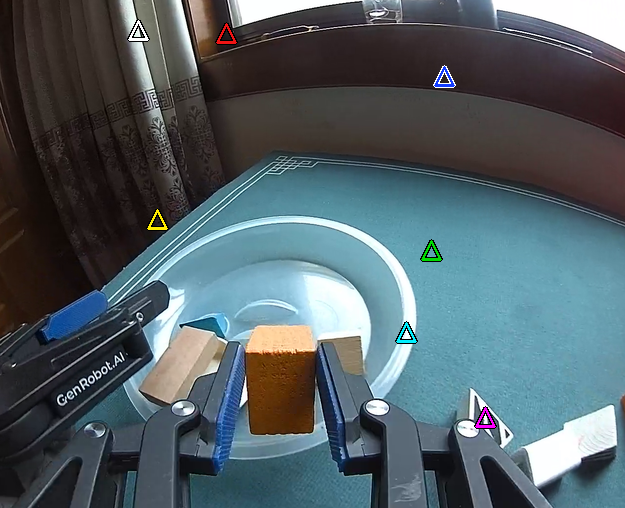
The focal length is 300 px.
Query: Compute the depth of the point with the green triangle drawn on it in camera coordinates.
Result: 28.3 cm
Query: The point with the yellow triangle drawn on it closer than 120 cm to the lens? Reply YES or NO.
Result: YES
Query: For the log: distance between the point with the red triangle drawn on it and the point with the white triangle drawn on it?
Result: 21.5 cm
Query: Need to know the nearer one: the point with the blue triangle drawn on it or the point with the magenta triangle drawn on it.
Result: the point with the magenta triangle drawn on it
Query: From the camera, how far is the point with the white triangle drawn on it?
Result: 44.4 cm
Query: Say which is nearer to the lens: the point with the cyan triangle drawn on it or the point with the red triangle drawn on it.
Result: the point with the cyan triangle drawn on it
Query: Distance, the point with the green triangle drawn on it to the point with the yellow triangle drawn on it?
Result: 71.8 cm
